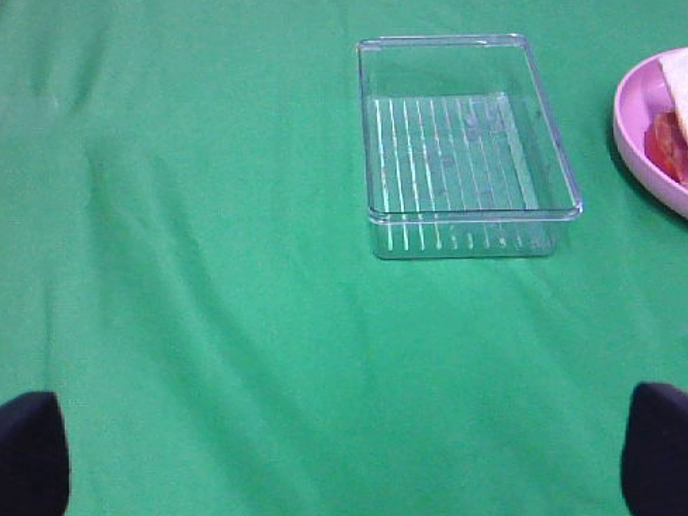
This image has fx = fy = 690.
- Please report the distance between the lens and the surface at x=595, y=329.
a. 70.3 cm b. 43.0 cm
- b.
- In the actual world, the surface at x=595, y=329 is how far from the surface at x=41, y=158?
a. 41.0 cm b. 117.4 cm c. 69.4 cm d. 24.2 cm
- a.
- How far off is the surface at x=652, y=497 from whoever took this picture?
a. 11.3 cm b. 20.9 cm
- a.
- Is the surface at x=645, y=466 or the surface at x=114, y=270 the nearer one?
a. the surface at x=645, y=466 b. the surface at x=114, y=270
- a.
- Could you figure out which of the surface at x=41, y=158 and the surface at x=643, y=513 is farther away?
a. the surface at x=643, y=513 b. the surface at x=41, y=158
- b.
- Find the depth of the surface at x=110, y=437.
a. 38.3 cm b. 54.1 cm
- a.
